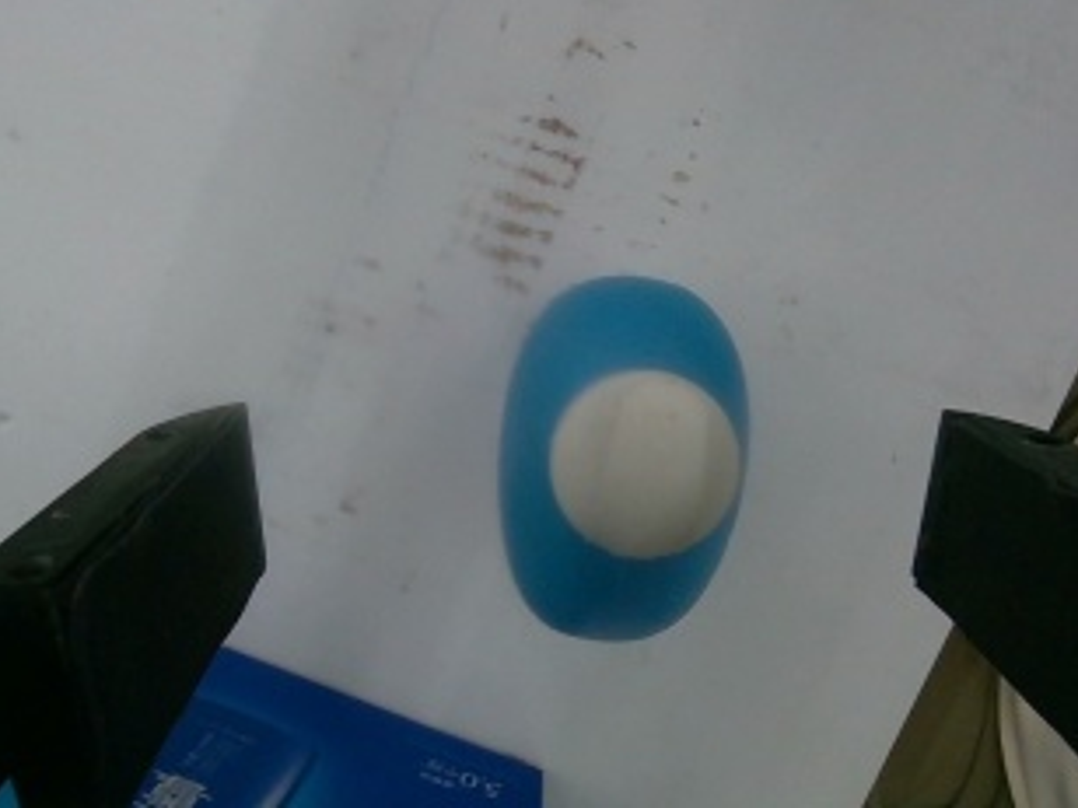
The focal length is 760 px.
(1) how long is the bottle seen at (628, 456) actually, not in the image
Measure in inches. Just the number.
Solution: 3.1
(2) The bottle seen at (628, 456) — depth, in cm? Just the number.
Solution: 12.5
